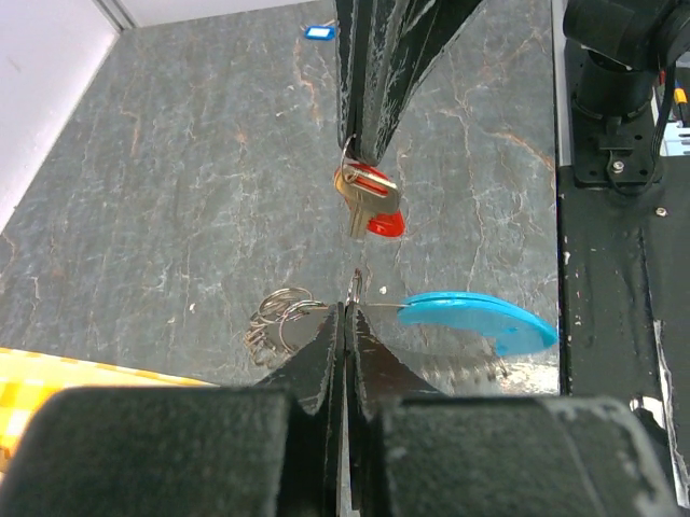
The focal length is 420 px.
(1) between the point at x=157, y=232 and the red key at x=369, y=198 which is further from camera
Solution: point at x=157, y=232
(2) Estimate the distance between the camera and the point at x=605, y=177. In mm, please. Digits only.
Solution: 379
(3) Tell me if the point at x=248, y=336 is farther away than the point at x=505, y=376. Yes or no?
Solution: yes
(4) Of the point at x=515, y=291 and the point at x=221, y=224, which lies nearer to the camera?
Solution: point at x=515, y=291
